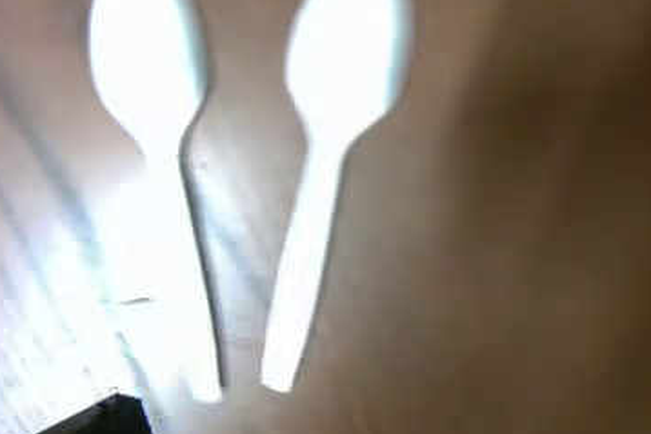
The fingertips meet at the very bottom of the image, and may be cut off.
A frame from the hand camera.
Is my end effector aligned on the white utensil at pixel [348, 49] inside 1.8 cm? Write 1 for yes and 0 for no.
0
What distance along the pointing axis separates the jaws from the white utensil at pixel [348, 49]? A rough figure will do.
15 cm.
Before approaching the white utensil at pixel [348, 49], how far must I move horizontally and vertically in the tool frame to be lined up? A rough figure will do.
2 cm to the left; 3 cm up.
